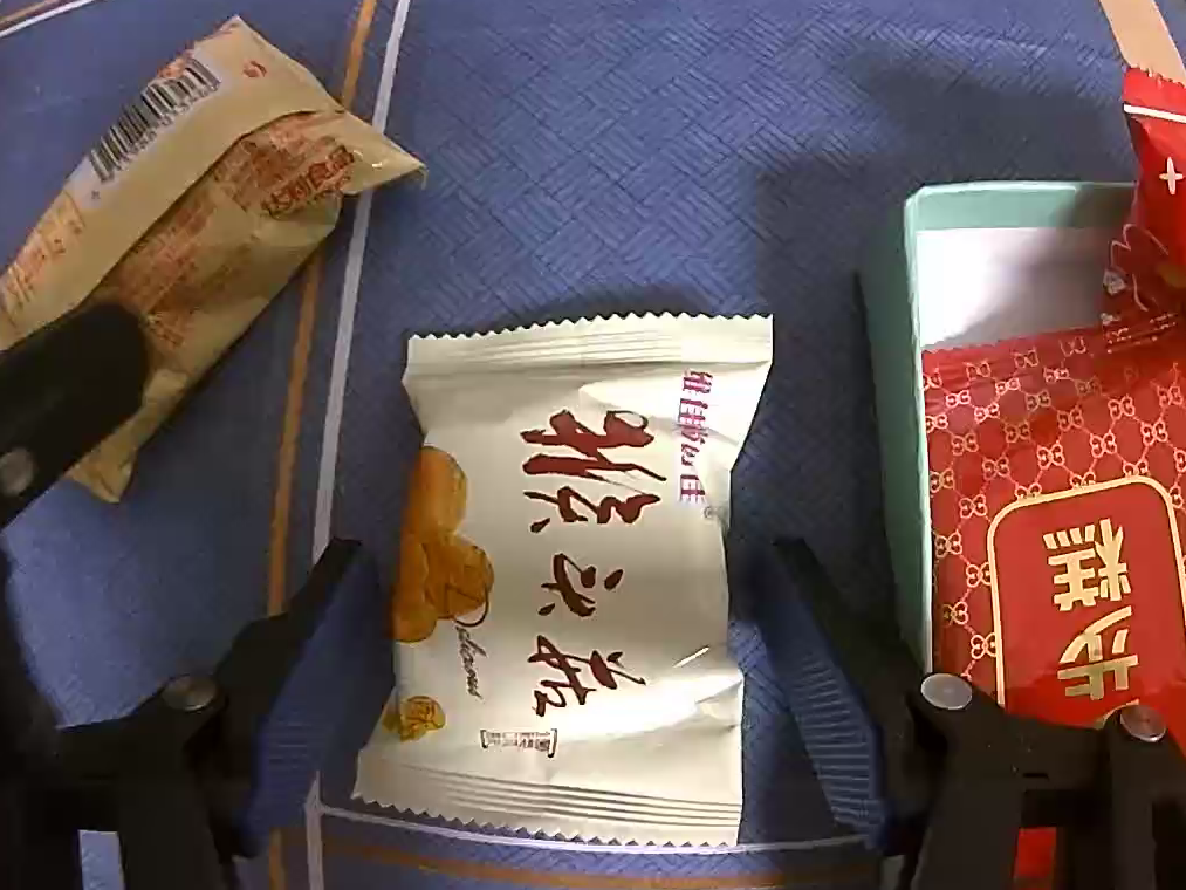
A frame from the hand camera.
Q: If the image were flipped left-to-right, on which side of the red patterned packet near [1087, 561] would the white packet near [566, 678] be, right or left? Format: JSON
A: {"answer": "right"}
Q: False or true: from the camera, it is false that the red patterned packet near [1087, 561] is right of the white packet near [566, 678]? Format: JSON
A: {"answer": "false"}
